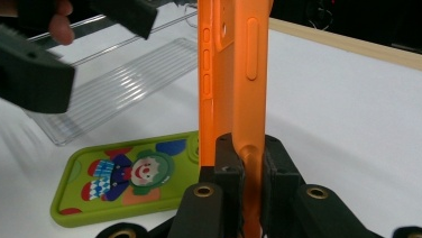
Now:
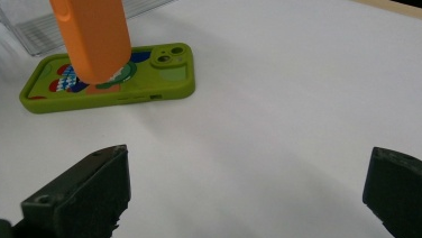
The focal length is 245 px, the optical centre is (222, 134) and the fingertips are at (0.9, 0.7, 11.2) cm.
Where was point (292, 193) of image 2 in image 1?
out of view
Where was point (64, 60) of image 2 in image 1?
[94, 154]
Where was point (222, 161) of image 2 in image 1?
out of view
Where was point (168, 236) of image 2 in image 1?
out of view
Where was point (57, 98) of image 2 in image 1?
[92, 211]
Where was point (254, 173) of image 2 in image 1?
out of view
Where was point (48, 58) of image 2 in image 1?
[76, 154]
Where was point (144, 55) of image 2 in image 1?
[178, 145]
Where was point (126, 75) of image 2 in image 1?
[164, 175]
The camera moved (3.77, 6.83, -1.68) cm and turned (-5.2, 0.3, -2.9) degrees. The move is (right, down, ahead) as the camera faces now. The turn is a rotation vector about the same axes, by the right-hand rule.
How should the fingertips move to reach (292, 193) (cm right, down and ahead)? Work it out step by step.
Match in image 1: out of view, so can't triangulate
Depth ~ 16.0 cm
Right of the camera = (x - centre x) * depth / focal length = (292 - 222) * 16.0 / 245 = 4.6 cm
Down from the camera = (y - centre y) * depth / focal length = (193 - 134) * 16.0 / 245 = 3.9 cm
Offset = (right, down, depth) - fingertips = (4.6, 3.9, 16.0) - (0.9, 0.7, 11.2) = (3.7, 3.2, 4.8) cm
Would closing now pinch that exact spot? no
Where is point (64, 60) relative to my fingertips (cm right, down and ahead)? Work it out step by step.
Match in image 1: (94, 154)
Lens distortion: small
With the camera's turn undone = (94, 154) rotated by (5.2, -0.3, 2.9) degrees = (92, 125)
Disparity in y = 125 - 60 = 65 px
Pixels from centre = 125 - 134 = -9 px
Depth = (focal length * move down - pixels from centre * move ahead) / disparity = (245 * 6.83 - (-9) * (-1.68)) / 65 = (1673.35 - 15.12) / 65 = 1658.23 / 65 = 25.5 cm
Right of the camera ~ -16.6 cm
Down from the camera ~ -7.8 cm
Offset = (right, down, depth) - fingertips = (-16.6, -7.8, 25.5) - (0.9, 0.7, 11.2) = (-17.5, -8.5, 14.3) cm
Would closing now pinch that exact spot? no
